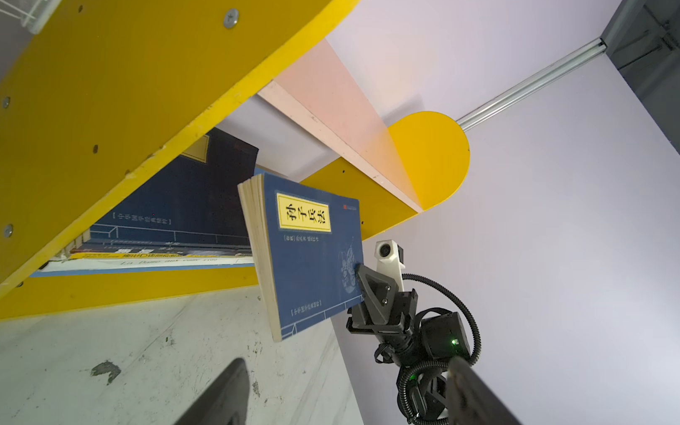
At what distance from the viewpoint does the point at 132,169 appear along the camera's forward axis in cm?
18.1

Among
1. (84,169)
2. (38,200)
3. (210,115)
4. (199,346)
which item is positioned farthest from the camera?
(199,346)

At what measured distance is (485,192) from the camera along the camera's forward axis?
77.9 centimetres

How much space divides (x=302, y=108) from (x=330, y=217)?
0.170 m

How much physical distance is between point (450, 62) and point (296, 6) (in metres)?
0.540

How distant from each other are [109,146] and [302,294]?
179 millimetres

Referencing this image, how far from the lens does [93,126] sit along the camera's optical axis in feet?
0.684

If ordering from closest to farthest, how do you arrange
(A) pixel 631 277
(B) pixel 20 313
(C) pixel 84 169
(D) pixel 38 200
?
1. (C) pixel 84 169
2. (D) pixel 38 200
3. (B) pixel 20 313
4. (A) pixel 631 277

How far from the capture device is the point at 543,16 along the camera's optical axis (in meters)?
0.546

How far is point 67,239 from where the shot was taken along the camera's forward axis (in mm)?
223

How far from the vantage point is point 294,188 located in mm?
287

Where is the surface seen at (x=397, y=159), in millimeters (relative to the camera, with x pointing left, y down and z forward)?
(-117, -100, 565)

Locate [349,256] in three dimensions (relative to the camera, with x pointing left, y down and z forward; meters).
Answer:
(-0.012, 0.052, 0.360)

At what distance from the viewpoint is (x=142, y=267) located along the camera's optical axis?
12.72 inches

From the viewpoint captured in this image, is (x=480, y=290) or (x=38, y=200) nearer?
(x=38, y=200)

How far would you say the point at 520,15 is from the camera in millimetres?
523

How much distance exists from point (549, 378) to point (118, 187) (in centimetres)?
91.5

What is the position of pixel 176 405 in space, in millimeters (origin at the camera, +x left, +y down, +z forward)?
(241, 266, 424)

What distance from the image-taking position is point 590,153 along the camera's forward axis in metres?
0.678

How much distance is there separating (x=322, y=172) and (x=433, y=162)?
27.4 centimetres

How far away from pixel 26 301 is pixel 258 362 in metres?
0.365

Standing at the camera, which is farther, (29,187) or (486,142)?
(486,142)

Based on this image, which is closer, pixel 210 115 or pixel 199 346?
pixel 210 115
